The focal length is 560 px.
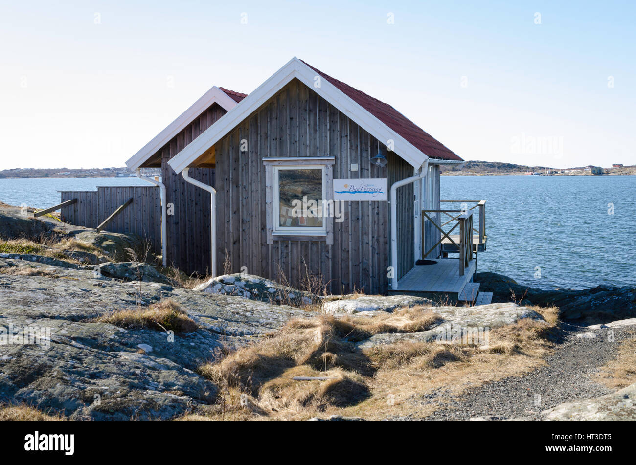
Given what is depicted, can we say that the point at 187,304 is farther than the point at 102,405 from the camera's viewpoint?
Yes

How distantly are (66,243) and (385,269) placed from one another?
27.7ft

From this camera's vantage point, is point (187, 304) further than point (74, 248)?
No

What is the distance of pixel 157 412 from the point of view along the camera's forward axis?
4.84 m

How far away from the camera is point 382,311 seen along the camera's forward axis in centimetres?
953

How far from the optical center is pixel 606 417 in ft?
15.5

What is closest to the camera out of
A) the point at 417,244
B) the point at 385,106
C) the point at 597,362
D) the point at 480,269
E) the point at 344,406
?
the point at 344,406

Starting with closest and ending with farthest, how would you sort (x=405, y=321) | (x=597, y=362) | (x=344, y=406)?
(x=344, y=406) → (x=597, y=362) → (x=405, y=321)

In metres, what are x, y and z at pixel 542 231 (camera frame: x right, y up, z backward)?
(17.41, 0.08, -43.50)

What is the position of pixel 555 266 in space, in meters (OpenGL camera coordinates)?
(12.07, -1.74, -28.53)

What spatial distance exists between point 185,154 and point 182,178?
403 centimetres

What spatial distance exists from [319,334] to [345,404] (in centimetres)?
162

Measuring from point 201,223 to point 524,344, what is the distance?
1080 cm

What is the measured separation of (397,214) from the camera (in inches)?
518

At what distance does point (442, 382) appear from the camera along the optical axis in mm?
6340

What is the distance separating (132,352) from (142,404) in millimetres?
1165

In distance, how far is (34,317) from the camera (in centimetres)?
605

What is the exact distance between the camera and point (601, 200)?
79.7 metres

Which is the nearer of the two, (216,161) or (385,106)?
(216,161)

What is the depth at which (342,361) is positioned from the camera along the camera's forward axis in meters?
6.95

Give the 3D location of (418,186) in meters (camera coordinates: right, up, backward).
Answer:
(2.80, 1.29, -15.70)

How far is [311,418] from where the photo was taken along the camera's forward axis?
5148 mm

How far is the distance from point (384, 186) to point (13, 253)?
7.34 meters
